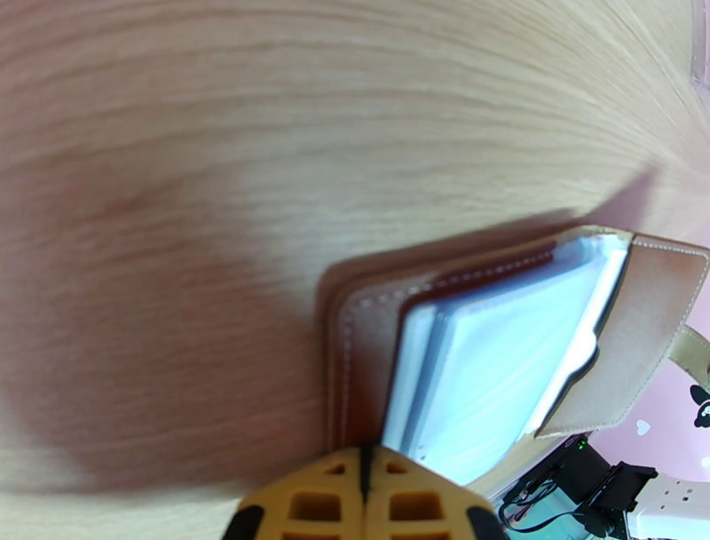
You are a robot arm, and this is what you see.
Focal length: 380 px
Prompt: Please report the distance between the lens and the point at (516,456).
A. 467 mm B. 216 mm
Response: B

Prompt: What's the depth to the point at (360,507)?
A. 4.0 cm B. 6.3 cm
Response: B

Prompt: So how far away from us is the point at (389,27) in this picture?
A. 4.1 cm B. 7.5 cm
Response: A

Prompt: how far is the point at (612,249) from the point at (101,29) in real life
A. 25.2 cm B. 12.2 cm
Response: B

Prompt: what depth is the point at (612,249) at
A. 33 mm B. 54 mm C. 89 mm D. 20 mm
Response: C

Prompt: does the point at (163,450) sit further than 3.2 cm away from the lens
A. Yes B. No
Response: A

